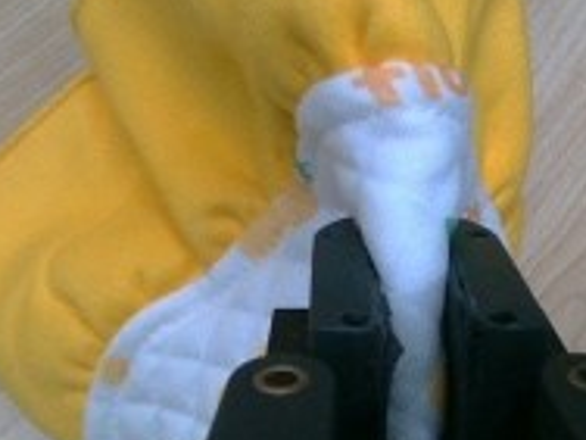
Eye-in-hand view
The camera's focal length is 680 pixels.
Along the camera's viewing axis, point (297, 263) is 0.111 m out.
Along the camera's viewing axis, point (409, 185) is 0.086 m out.
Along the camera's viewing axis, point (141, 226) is 0.167 m out.
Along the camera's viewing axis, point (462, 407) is 0.079 m out.
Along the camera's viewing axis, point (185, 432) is 0.136 m out.
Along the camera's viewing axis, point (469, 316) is 0.077 m out.
